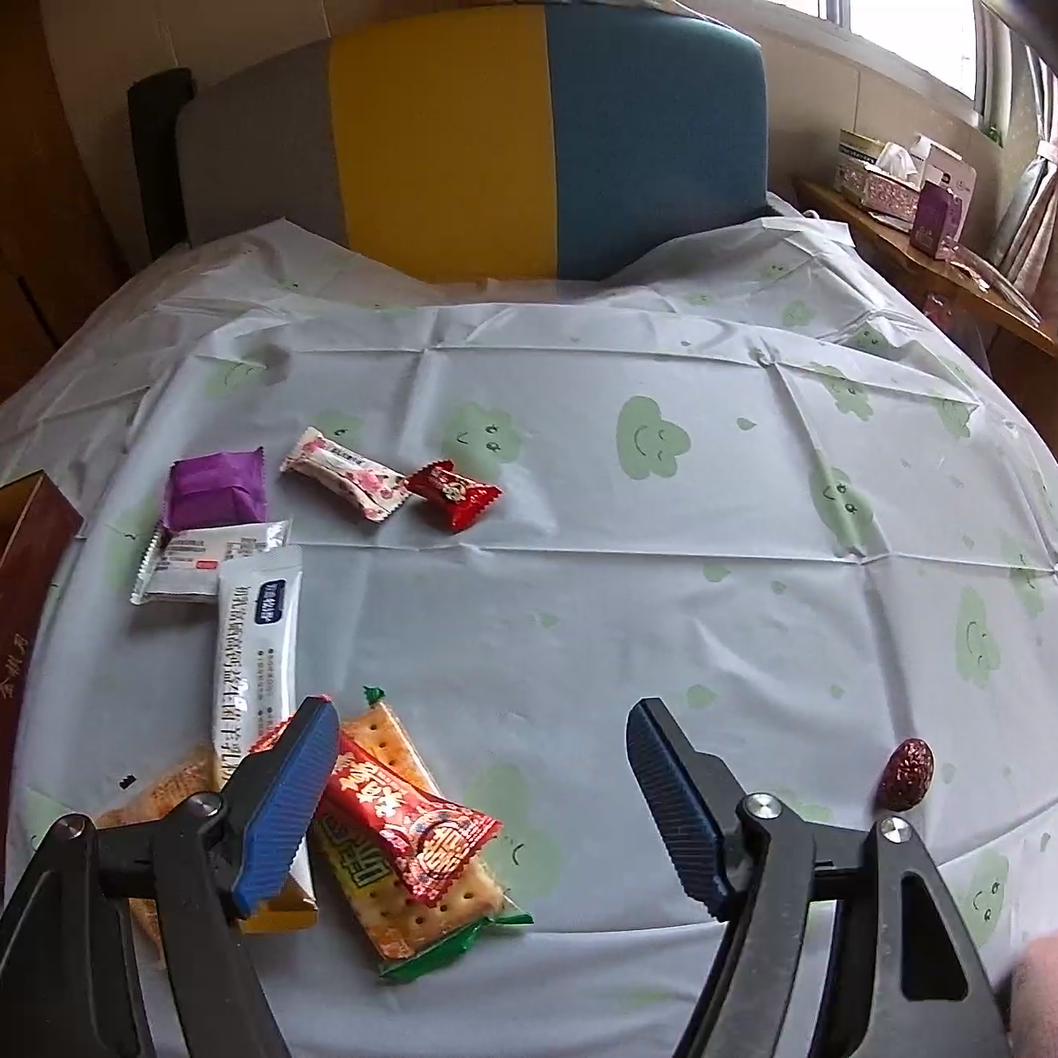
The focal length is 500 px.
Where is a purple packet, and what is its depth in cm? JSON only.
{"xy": [223, 487], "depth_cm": 23.9}
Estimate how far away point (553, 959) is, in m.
0.136
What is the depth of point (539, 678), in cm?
20.0
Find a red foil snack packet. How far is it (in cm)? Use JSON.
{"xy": [462, 497], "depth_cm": 24.2}
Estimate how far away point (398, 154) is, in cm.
61.9
